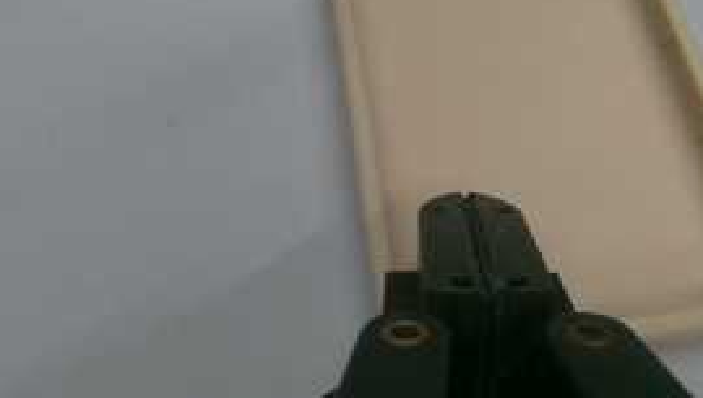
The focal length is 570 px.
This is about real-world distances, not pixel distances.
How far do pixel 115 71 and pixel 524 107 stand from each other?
0.096m

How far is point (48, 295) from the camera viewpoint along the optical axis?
11.6 cm

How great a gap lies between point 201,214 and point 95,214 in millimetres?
22

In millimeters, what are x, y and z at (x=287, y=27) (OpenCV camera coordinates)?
(-15, -42, 142)

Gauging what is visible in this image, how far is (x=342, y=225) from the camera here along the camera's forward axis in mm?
120

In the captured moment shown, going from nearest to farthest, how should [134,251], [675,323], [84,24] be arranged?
[675,323] < [134,251] < [84,24]

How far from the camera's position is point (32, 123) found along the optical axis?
0.436ft

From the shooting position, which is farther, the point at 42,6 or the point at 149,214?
the point at 42,6

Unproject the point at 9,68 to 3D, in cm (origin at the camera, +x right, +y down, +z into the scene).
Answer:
(-7.9, -3.0, 13.9)

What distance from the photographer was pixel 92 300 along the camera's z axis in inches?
4.55

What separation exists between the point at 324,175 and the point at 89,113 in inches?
2.18

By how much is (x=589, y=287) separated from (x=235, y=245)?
0.070m

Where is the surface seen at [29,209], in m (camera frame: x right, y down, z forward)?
(-0.066, 0.002, 0.124)

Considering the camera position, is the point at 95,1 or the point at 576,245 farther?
the point at 95,1

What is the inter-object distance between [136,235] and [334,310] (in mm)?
44

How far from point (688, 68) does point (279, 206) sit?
103 millimetres

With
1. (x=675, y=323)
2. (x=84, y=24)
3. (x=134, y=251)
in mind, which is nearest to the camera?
(x=675, y=323)

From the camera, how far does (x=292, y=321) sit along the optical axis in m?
0.112

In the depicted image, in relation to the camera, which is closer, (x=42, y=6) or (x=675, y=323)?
(x=675, y=323)

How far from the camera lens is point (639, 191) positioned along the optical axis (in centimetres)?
11.8

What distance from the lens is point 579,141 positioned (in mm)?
126

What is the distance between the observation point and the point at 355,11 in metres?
0.144

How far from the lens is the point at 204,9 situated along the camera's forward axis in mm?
145
